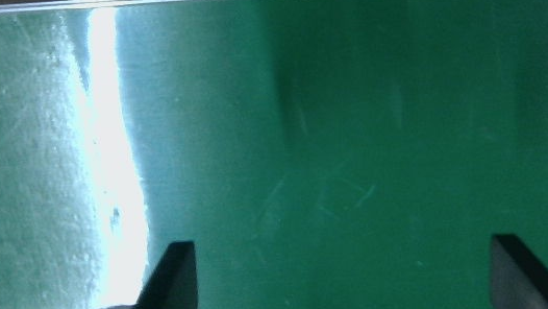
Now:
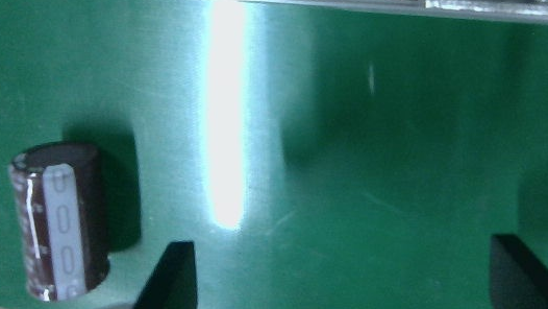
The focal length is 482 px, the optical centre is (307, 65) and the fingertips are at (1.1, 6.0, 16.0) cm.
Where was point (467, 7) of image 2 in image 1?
out of view
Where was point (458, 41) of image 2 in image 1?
[382, 8]
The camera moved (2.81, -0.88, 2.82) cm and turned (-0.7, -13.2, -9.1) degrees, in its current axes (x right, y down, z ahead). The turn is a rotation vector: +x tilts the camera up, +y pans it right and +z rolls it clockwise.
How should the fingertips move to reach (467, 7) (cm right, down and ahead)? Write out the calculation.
Match in image 1: out of view, so can't triangulate
Depth ~ 14.2 cm
Right of the camera = (x - centre x) * depth / focal length = (467 - 307) * 14.2 / 482 = 4.7 cm
Down from the camera = (y - centre y) * depth / focal length = (7 - 65) * 14.2 / 482 = -1.7 cm
Offset = (right, down, depth) - fingertips = (4.7, -1.7, 14.2) - (1.1, 6.0, 16.0) = (3.6, -7.7, -1.8) cm
Between the fingers? no
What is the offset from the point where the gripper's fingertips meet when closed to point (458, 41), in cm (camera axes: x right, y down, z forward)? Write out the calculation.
Match in image 1: (382, 8)
Lens distortion: small
Corrected for the turn = (382, 8) rotated by (0.7, 13.2, 9.1) degrees = (511, 21)
Disparity in x = 511 - 458 = 53 px
Pixels from centre = 511 - 307 = 204 px
Depth = (focal length * move right - pixels from centre * move ahead) / disparity = (482 * 2.81 - 204 * 2.82) / 53 = (1354.42 - 575.28) / 53 = 779.14 / 53 = 14.7 cm
Right of the camera = (x - centre x) * depth / focal length = (458 - 307) * 14.7 / 482 = 4.6 cm
Down from the camera = (y - centre y) * depth / focal length = (41 - 65) * 14.7 / 482 = -0.7 cm
Offset = (right, down, depth) - fingertips = (4.6, -0.7, 14.7) - (1.1, 6.0, 16.0) = (3.5, -6.7, -1.3) cm
Between the fingers? no
